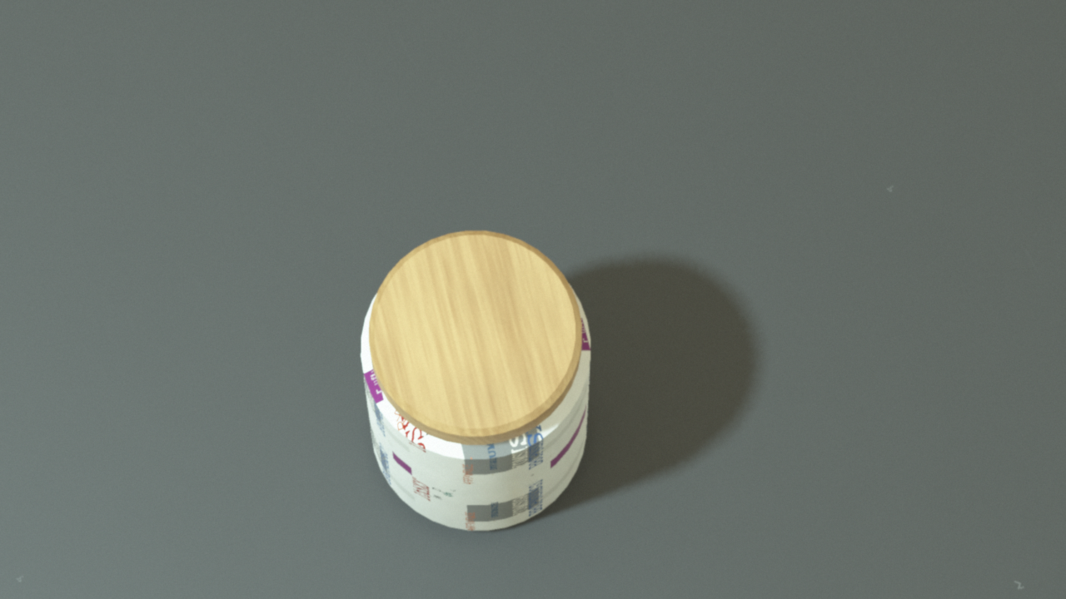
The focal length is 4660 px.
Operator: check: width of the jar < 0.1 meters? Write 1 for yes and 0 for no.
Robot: 1
